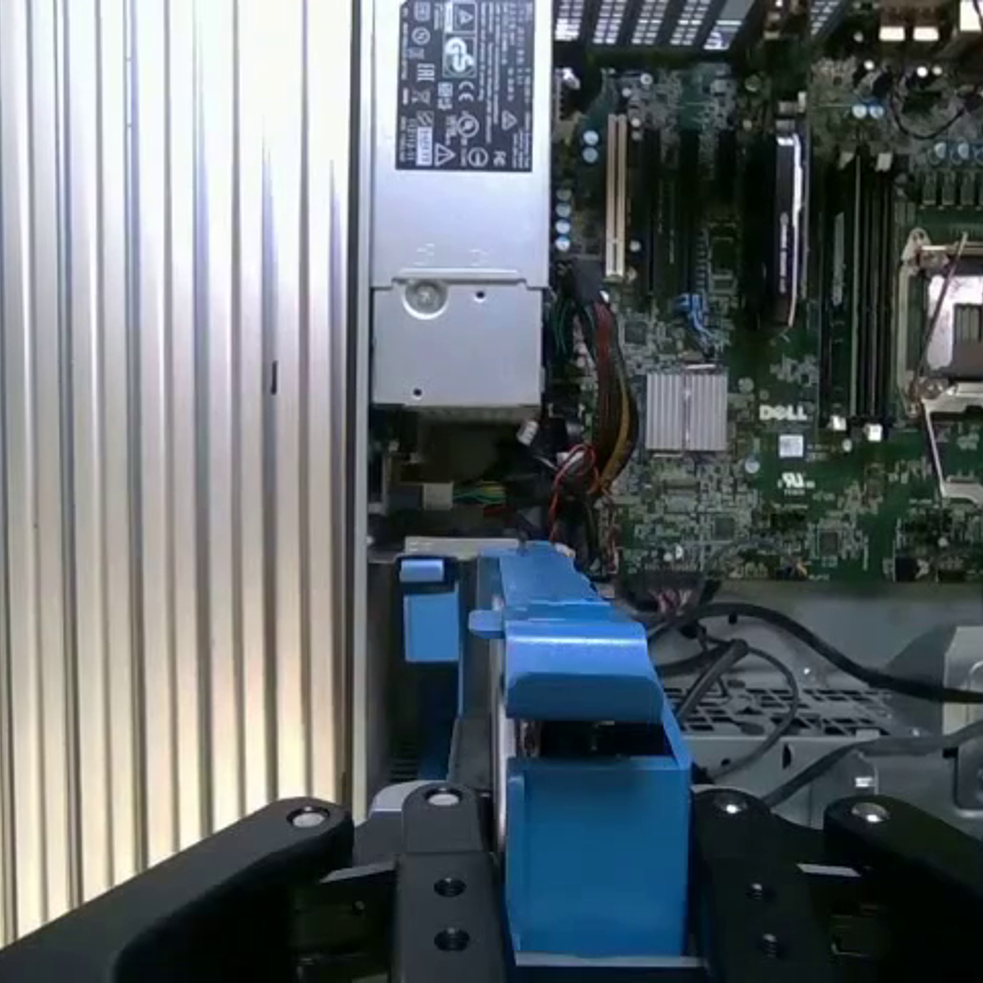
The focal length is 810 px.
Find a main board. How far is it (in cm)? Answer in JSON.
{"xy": [852, 308], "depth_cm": 41.6}
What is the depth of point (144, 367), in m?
0.468
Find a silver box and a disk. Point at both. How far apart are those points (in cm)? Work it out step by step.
Silver box: pixel (465, 205), depth ≈ 29.9 cm
Disk: pixel (576, 779), depth ≈ 9.6 cm
Gap in the image plane ≈ 14.3 cm
Depth gap = 29.9 − 9.6 = 20.3 cm
Total distance = √(gap in the image plane² + depth gap²) = √(14.3² + 20.3²) = 24.8 cm
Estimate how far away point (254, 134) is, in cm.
46.4
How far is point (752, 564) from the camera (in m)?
0.445
